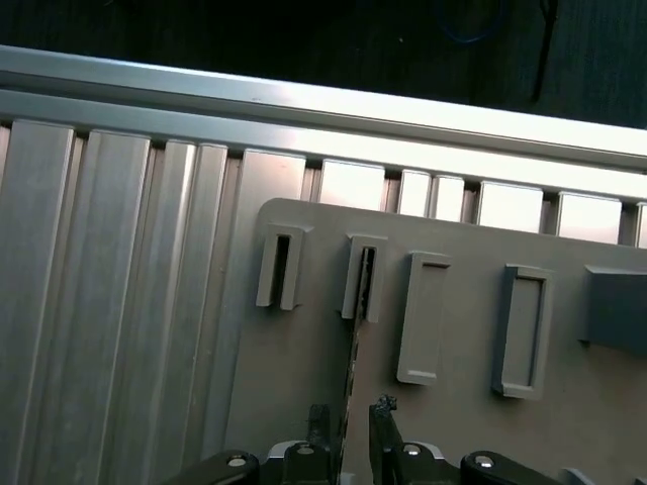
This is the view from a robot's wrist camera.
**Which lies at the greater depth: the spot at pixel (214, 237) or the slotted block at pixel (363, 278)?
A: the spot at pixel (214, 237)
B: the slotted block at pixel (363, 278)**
A

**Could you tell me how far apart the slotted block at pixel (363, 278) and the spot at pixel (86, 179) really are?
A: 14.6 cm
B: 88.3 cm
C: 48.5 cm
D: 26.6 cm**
A

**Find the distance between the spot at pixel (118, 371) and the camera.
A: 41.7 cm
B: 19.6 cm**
B

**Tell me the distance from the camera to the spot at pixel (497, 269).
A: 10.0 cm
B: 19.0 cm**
B

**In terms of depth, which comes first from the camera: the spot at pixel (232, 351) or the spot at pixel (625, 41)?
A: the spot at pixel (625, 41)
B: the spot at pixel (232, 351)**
B

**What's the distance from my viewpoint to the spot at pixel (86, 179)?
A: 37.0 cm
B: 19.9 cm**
B

